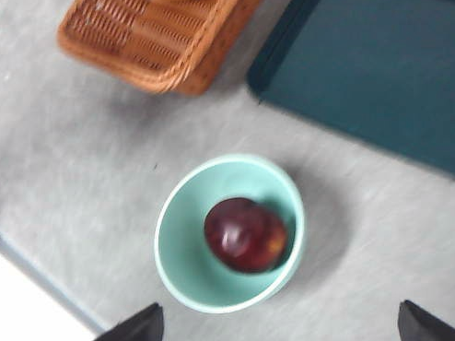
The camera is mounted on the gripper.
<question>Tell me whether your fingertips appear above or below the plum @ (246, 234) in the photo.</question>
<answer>below</answer>
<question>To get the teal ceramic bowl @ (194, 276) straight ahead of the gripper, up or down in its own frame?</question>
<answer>down</answer>
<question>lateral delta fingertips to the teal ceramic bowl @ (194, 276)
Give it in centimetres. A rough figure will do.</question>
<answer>7 centimetres left</answer>
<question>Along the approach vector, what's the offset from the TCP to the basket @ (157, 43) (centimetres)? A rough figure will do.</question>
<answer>around 39 centimetres</answer>
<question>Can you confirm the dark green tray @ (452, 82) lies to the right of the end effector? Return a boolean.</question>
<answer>true</answer>
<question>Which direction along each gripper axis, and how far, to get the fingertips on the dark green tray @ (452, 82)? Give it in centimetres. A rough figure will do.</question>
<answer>14 centimetres right, 5 centimetres up and 25 centimetres forward</answer>
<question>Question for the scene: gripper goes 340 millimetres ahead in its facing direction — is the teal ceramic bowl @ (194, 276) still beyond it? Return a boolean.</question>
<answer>false</answer>
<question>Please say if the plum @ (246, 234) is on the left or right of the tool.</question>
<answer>left</answer>
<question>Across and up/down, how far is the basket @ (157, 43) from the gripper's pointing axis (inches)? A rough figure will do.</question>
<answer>5 inches left and 3 inches up</answer>
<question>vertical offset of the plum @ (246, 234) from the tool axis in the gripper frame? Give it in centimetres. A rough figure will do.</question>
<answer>5 centimetres down</answer>
